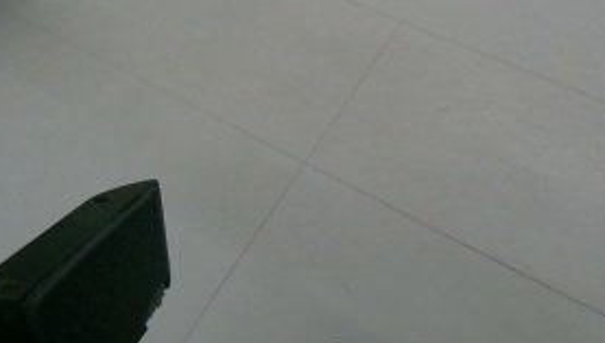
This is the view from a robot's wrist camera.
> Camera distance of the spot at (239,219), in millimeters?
about 204 mm
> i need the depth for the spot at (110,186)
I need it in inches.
about 8.6 in
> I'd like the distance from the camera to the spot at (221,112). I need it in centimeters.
about 22.9 cm
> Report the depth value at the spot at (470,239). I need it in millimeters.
about 187 mm
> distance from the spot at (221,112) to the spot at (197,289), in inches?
about 3.3 in
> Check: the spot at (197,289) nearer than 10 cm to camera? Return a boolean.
false
